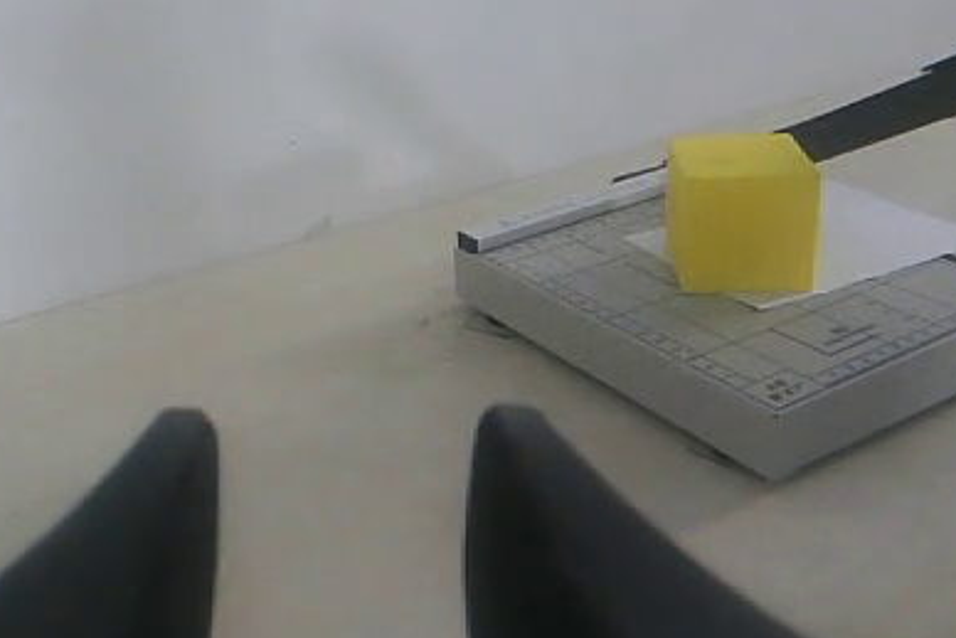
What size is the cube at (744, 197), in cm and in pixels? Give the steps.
Actual span ≈ 7.8 cm
Opposite edges: (744, 136), (744, 291)
Span in pixels = 291 - 136 = 155 px
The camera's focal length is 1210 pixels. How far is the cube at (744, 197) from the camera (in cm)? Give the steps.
Distance from the camera = focal length × actual span / span in pixels = 1210 × 7.8 / 155 = 60.9 cm
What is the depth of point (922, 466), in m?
0.500
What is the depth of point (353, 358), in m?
0.629
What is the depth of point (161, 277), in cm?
73.8
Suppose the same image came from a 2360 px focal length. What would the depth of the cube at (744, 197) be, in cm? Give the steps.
Distance from the camera = focal length × actual span / span in pixels = 2360 × 7.8 / 155 = 118.8 cm
